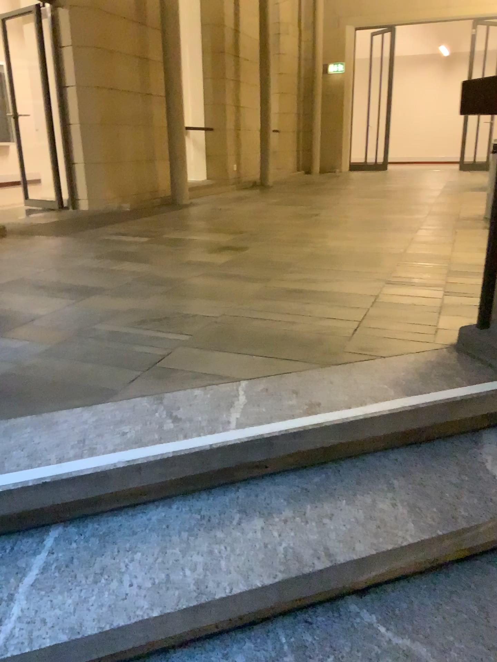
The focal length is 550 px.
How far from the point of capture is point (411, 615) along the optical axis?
4.18 ft

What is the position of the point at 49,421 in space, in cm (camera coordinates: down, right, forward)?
(28, -56, 156)

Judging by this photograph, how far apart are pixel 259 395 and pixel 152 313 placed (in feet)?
3.18

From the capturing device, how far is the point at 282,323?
7.66ft

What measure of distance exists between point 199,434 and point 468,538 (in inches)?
28.3

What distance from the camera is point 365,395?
1.68 metres

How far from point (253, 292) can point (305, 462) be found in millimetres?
1353

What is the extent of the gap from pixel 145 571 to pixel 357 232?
371 centimetres

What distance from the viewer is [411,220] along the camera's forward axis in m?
5.00

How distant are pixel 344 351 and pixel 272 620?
39.1 inches

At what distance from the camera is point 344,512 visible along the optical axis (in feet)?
4.56

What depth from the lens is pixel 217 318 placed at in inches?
95.0

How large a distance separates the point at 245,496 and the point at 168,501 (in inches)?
8.0

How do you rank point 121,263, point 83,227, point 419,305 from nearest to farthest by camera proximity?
1. point 419,305
2. point 121,263
3. point 83,227

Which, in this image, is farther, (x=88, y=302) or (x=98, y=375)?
(x=88, y=302)

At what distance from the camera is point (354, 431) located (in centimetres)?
156

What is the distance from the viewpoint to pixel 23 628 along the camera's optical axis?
42.3 inches

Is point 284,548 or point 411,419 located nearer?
point 284,548

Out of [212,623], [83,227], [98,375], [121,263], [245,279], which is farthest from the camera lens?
[83,227]

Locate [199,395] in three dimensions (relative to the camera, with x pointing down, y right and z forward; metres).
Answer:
(0.22, -0.15, 1.70)

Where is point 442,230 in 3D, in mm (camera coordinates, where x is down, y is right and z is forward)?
(-760, 1585, 4480)

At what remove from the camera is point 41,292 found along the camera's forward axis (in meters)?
2.88

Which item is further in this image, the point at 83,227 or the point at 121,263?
the point at 83,227
